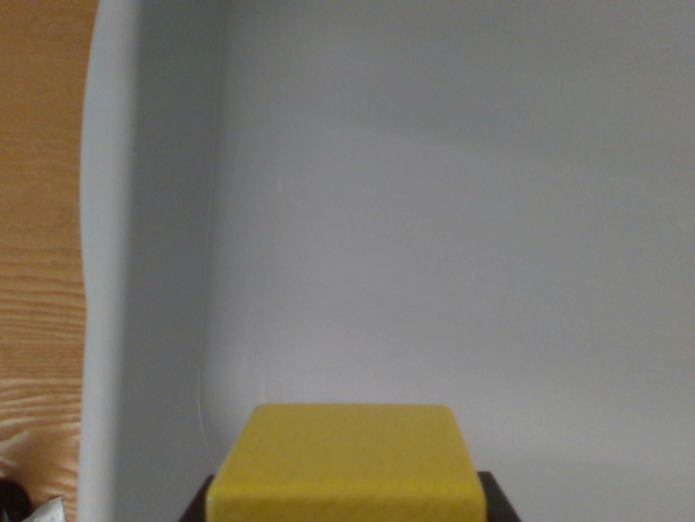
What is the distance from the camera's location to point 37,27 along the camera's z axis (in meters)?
0.400

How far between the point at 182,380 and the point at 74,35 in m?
0.215

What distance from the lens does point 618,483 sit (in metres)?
0.404

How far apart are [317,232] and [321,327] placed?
0.059 m

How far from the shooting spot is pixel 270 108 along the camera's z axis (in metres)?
0.392

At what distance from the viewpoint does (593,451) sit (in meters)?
0.403

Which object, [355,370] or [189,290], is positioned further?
[355,370]

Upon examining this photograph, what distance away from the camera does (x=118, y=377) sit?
1.003 feet

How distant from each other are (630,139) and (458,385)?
174mm

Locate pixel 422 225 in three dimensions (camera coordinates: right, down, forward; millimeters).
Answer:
(42, -25, 395)

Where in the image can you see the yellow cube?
(348,462)

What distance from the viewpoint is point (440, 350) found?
1.318ft

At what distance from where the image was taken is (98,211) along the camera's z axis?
0.289 metres

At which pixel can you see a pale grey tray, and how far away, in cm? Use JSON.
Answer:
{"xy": [434, 218], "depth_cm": 39.4}

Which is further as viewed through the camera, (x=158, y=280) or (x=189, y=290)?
(x=189, y=290)

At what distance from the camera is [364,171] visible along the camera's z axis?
1.289ft

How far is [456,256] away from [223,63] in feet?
0.580

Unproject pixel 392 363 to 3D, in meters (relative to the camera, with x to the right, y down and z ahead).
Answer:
(0.025, 0.058, 0.404)

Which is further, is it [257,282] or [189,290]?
[257,282]
